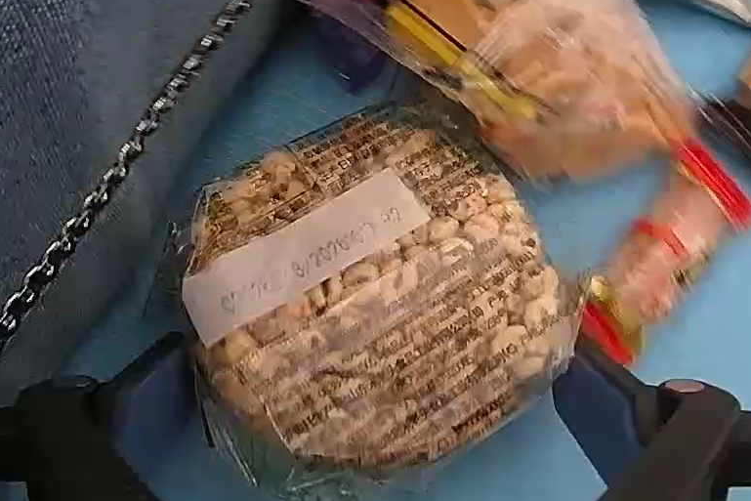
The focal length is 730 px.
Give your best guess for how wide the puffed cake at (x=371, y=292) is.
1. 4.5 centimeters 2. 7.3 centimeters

2

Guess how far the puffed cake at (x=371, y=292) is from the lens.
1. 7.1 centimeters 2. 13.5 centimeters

2

